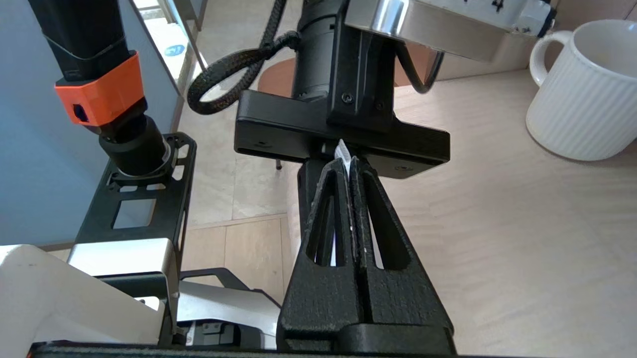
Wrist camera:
Input: Where in the image do you see the white ribbed mug, and how far from the camera (in centimetres)?
Output: (583, 94), 27 cm
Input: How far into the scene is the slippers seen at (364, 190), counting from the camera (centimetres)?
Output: no slippers in this image
